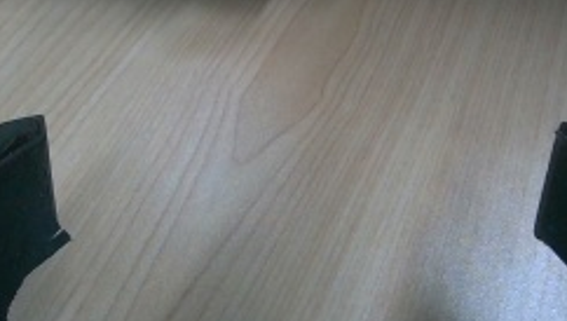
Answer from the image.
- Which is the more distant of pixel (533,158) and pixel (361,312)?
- pixel (533,158)
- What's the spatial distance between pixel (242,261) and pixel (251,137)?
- 1.5 in
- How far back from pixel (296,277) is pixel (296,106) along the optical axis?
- 1.1 in
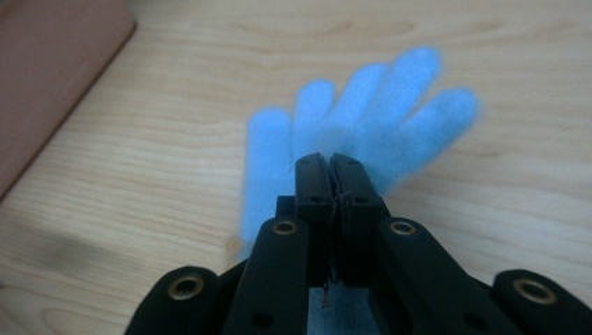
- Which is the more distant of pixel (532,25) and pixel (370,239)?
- pixel (532,25)
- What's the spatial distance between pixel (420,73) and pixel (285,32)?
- 4.1 in
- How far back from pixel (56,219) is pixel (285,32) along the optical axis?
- 1.6 in
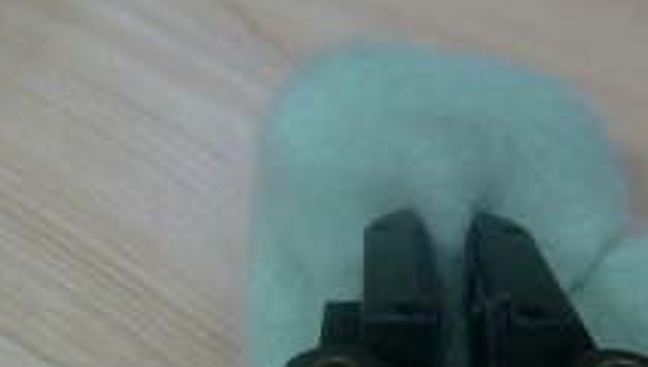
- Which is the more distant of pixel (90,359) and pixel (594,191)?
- pixel (90,359)
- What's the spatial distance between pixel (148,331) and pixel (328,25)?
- 3.4 in
